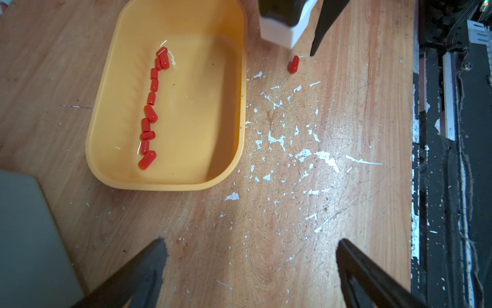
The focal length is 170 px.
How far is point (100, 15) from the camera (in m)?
0.303
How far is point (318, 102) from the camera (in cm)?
25.7
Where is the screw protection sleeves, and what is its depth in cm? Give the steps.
Location: (151, 106)
Edges: (145, 106), (155, 122)
Size in pixels = sqrt((155 - 145)^2 + (122 - 106)^2) = 19 px
Physical size: about 2.8 cm
Depth = focal length * physical size / size in pixels = 170 * 2.8 / 19 = 25.1 cm
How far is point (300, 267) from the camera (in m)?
0.205
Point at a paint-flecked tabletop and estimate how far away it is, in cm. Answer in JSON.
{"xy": [293, 213], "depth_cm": 21.9}
